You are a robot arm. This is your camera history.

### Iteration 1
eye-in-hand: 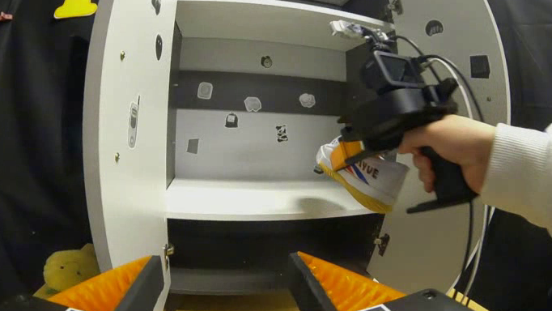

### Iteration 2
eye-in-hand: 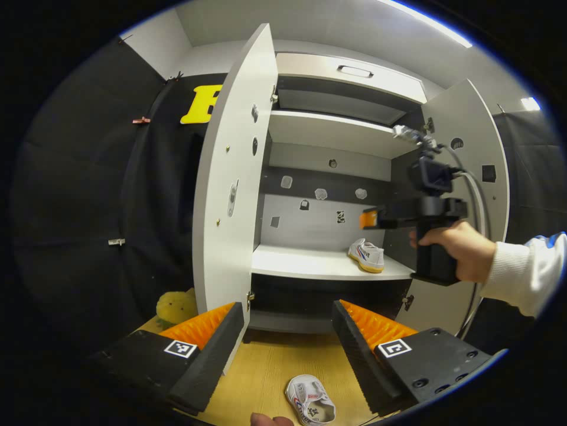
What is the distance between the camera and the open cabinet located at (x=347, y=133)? roughly 49.6 centimeters
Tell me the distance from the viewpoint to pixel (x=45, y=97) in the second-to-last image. roughly 57.9 centimeters
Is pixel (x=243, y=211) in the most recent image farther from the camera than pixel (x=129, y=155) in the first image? yes
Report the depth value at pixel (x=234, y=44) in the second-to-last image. roughly 64.9 centimeters
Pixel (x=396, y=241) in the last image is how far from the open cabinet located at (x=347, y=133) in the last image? roughly 44.2 centimeters
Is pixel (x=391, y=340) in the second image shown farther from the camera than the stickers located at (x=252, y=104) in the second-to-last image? no
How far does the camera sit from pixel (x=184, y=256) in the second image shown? roughly 80.9 centimeters
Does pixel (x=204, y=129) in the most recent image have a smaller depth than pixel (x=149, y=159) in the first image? no
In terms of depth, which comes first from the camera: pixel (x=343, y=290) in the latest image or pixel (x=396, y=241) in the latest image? pixel (x=396, y=241) in the latest image
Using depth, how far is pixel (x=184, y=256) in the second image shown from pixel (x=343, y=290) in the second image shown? roughly 74.3 centimeters
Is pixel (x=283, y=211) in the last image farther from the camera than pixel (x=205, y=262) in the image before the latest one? yes
